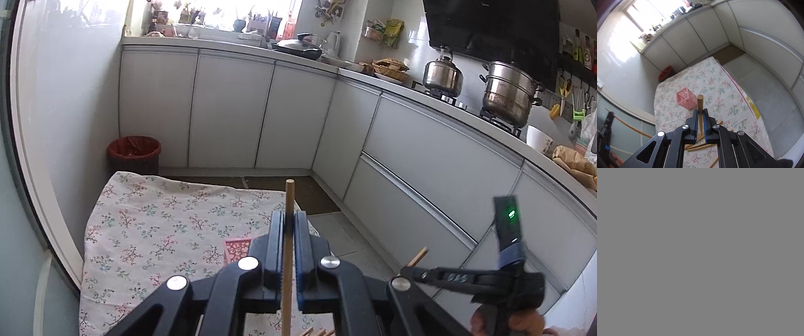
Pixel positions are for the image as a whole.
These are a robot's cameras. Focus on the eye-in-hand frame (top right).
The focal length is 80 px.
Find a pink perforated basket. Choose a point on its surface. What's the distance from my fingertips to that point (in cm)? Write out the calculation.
Where the fingertips would meet: at (701, 112), depth ~ 12.9 cm
Pink perforated basket: at (686, 100), depth ~ 36.8 cm
Ahead = object depth - fingertip depth = 36.8 - 12.9 = 23.9 cm
Right of the fingertips ~ -7.0 cm
Down from the fingertips ~ 0.8 cm
Distance = sqrt(ahead**2 + right**2 + down**2) = sqrt(23.9**2 + (-7.0)**2 + 0.8**2) = 24.9 cm
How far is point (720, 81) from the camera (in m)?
0.44
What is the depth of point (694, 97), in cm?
43.2
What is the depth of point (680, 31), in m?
0.80
